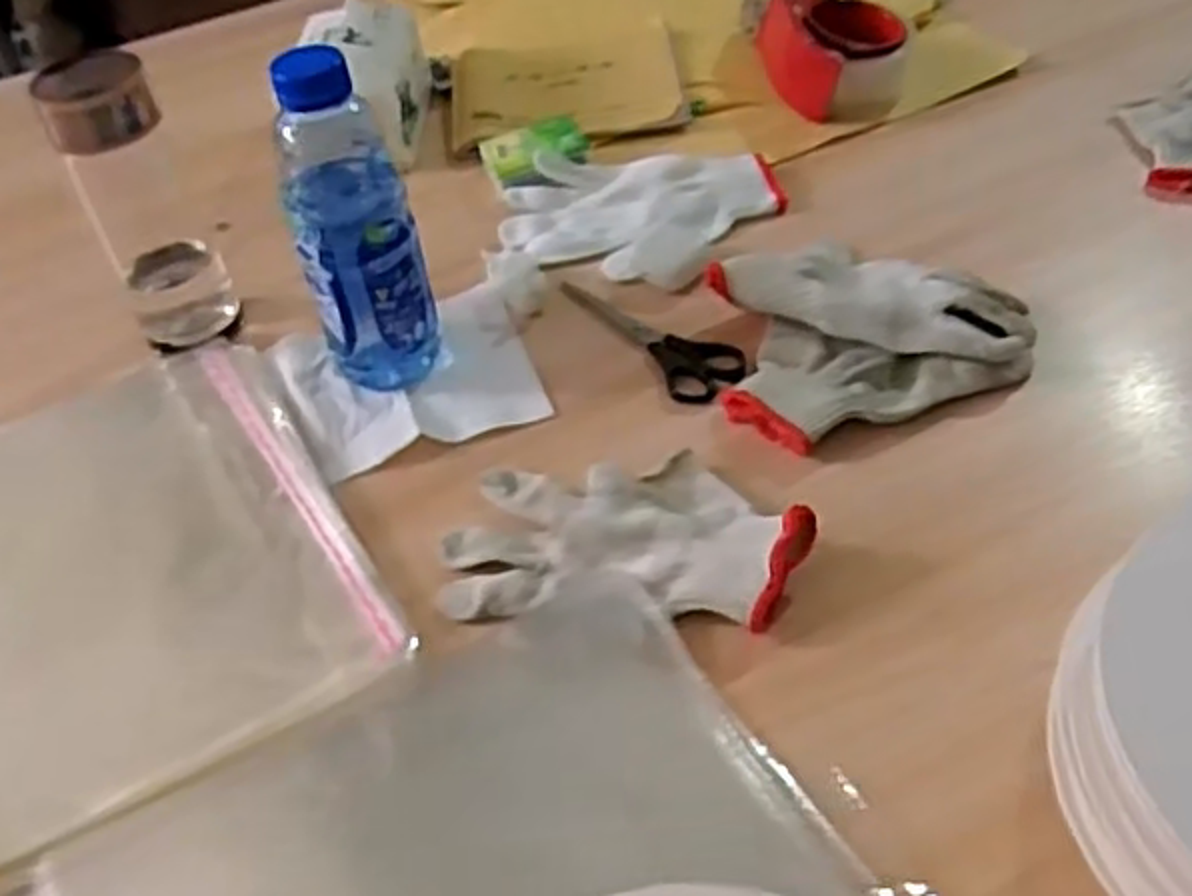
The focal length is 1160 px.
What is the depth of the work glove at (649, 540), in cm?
60.5
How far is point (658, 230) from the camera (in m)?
0.811
